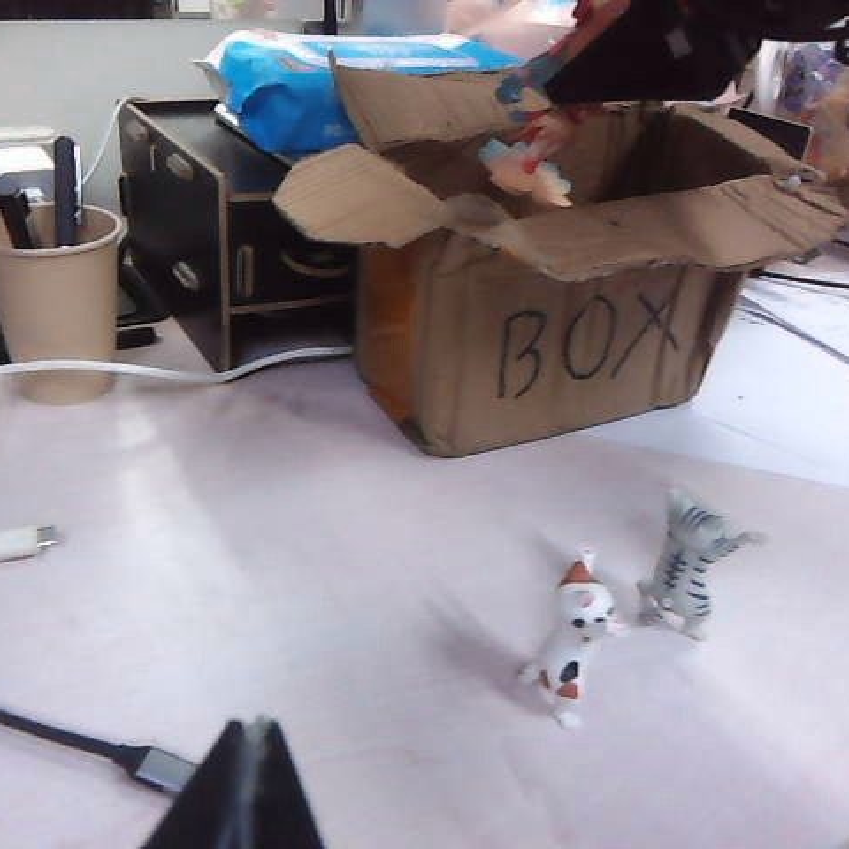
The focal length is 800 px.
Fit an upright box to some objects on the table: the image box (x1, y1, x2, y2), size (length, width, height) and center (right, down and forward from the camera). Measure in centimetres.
white cat figurine: [520, 548, 621, 729]; [2.3, 2.1, 5.0]; [5.1, 7.8, 28.5] cm

